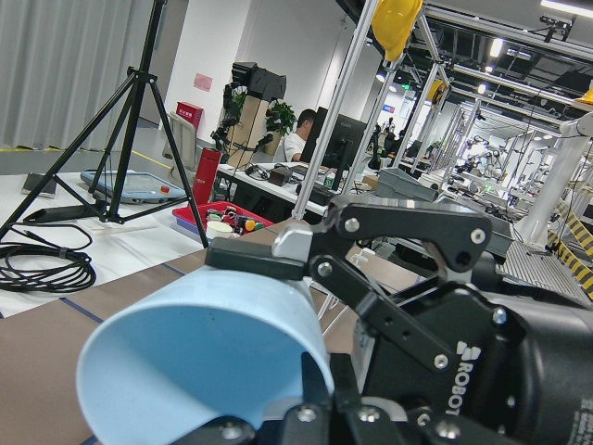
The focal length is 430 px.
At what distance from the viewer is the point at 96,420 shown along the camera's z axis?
138 millimetres

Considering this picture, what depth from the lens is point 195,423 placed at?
6.76 inches

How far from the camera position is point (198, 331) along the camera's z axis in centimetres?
19.0

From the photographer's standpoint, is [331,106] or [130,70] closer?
[130,70]

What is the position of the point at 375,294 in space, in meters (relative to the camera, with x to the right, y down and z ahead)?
(0.029, 0.026, 0.160)

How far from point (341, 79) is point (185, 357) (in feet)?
4.391

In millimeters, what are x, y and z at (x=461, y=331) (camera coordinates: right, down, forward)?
(64, 42, 169)

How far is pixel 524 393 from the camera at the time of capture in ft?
0.499

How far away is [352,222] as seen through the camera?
0.516 feet

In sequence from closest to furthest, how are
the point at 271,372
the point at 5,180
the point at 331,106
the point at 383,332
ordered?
the point at 383,332, the point at 271,372, the point at 5,180, the point at 331,106

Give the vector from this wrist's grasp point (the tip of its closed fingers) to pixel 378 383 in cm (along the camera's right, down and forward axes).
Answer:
(1.9, 0.5, 0.8)

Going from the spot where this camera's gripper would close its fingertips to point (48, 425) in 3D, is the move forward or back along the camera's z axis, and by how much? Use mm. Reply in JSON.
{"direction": "forward", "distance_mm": 303}

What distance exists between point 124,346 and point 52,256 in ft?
2.955

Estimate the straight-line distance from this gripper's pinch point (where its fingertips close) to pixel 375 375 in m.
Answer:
0.019

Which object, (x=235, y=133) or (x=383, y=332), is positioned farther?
(x=235, y=133)

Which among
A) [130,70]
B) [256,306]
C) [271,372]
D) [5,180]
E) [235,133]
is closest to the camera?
[256,306]

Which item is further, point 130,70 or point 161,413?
point 130,70

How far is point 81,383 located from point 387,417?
96 mm

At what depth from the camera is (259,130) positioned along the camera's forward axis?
7.861 ft

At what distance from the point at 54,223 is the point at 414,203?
1109 millimetres

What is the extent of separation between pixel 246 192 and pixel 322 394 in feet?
7.273

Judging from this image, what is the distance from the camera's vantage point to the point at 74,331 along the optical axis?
61.4 cm

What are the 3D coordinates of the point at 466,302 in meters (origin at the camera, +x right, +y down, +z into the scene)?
(0.065, 0.031, 0.168)

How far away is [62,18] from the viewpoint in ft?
11.799

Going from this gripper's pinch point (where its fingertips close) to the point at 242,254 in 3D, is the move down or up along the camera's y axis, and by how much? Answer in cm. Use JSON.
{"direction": "up", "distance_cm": 4.6}

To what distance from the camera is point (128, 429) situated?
5.74 inches
